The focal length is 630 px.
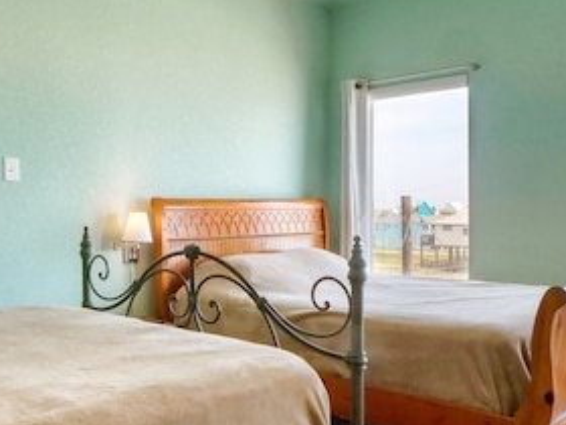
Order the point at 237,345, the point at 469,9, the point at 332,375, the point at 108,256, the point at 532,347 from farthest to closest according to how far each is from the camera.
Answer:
the point at 469,9, the point at 108,256, the point at 332,375, the point at 532,347, the point at 237,345

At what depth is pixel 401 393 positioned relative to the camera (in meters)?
2.70

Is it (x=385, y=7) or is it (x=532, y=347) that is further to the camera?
(x=385, y=7)

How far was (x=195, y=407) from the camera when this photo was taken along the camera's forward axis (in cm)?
142

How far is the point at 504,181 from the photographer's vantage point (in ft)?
14.2

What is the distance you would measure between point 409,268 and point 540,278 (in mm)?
1017

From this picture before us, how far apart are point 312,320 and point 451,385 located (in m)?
0.71

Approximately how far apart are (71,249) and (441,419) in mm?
2169

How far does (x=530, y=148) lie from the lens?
166 inches

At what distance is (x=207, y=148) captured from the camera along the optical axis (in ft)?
14.0

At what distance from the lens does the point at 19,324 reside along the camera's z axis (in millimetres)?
2150

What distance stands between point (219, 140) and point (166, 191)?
582mm

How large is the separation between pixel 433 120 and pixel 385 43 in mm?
729

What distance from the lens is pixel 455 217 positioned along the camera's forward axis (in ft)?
15.2

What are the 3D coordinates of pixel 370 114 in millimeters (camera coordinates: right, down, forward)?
(705, -792, 5127)

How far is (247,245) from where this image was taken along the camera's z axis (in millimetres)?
4359

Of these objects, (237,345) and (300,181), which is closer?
(237,345)

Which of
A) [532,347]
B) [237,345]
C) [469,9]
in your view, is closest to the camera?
[237,345]

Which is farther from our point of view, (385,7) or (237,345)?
(385,7)

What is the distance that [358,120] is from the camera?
16.5 ft

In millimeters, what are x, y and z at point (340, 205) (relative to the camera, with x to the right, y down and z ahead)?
(462, -56, 5136)

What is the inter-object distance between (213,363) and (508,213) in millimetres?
3192

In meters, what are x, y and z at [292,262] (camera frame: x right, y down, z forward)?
(0.05, 0.31, 3.96)
